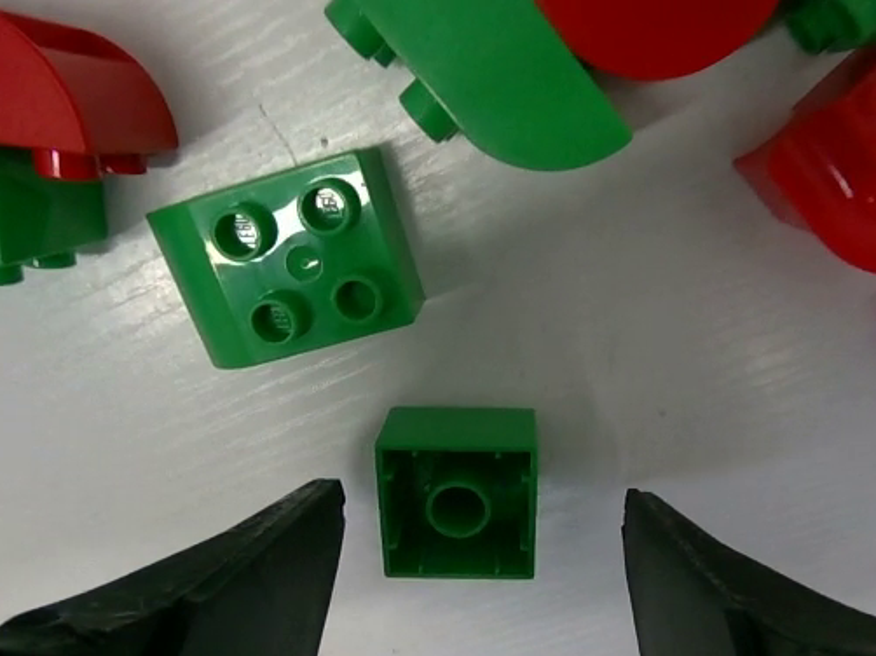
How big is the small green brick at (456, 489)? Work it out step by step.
Actual size ≈ 3.5 cm
Edge pixels: (455, 576), (457, 408)
Size in pixels = √((457 - 455)² + (576 - 408)²) = 168 px
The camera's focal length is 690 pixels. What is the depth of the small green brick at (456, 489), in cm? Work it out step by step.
Distance from the camera = focal length · actual size / size in pixels = 690 · 3.5 / 168 = 14.4 cm
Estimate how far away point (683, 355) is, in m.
0.148
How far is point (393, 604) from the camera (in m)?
0.176
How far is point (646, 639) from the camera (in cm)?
12.4
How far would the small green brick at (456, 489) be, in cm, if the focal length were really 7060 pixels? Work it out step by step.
Distance from the camera = focal length · actual size / size in pixels = 7060 · 3.5 / 168 = 147.1 cm
